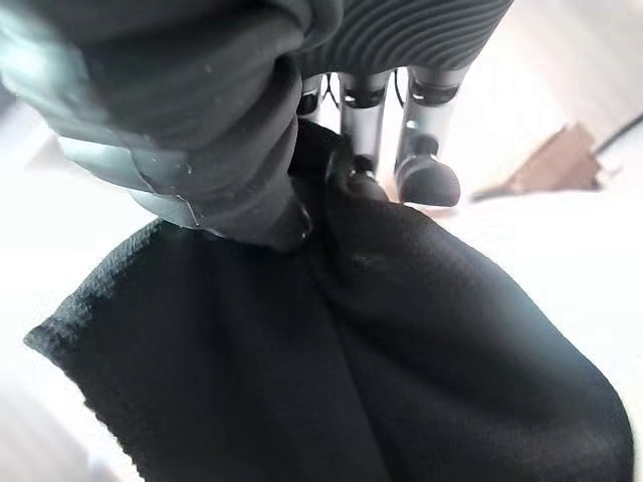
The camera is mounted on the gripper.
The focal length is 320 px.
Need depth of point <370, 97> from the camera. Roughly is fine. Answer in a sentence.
From where the picture was taken, point <370, 97> is about 0.11 meters away.
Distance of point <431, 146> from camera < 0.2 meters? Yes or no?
Yes
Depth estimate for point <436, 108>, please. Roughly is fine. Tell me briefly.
The camera sees point <436, 108> at a depth of 0.11 meters.
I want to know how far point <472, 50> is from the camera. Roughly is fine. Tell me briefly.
The distance between the lens and point <472, 50> is 0.08 meters.
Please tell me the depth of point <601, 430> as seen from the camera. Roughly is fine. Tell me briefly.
By my estimate, point <601, 430> is 0.07 meters from the camera.
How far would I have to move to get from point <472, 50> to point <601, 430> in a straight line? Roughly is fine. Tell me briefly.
The Euclidean distance from point <472, 50> to point <601, 430> measures 0.10 meters.
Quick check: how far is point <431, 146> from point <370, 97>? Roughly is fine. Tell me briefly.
The distance from point <431, 146> to point <370, 97> is 0.03 meters.
